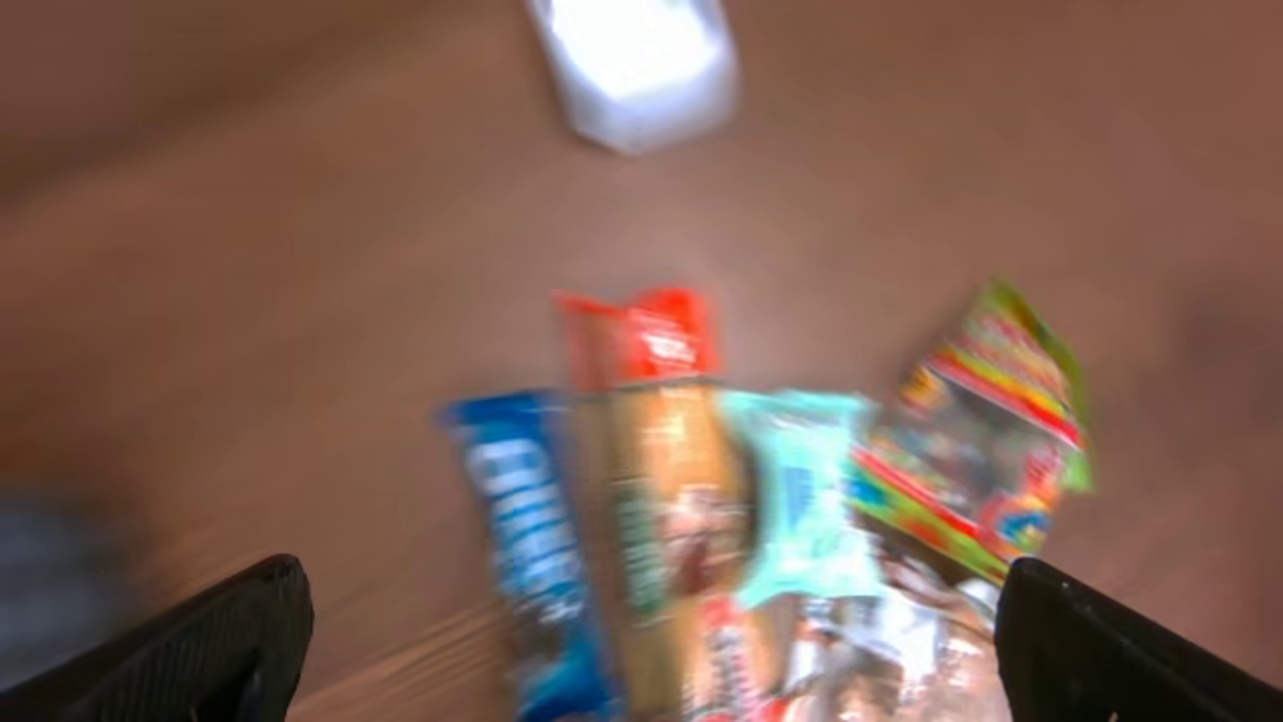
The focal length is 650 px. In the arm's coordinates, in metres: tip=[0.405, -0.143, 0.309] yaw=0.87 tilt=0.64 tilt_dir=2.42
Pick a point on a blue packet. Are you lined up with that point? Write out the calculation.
Blue packet: at (502, 424)
Going straight down, the gripper lands at: (633, 513)
Offset right in the image ~ -0.077 m
Offset up in the image ~ 0.050 m
Image right, in the arm's axes = (cos(yaw), sin(yaw)) = (cos(0.87), sin(0.87)) = (0.645, 0.764)
Image up, in the arm's axes = (-sin(yaw), cos(yaw)) = (-0.764, 0.645)
Move = offset right * image right + offset up * image up = -0.077 * (0.645, 0.764) + 0.050 * (-0.764, 0.645) = (-0.088, -0.027) m
Goal = tip + move = (0.405, -0.143) + (-0.088, -0.027) = (0.317, -0.170) m
Distance to move = sqrt((-0.088)**2 + (-0.027)**2) = 0.092 m
Lined up (within 0.02 m)? 0.092 >= 0.02, so no
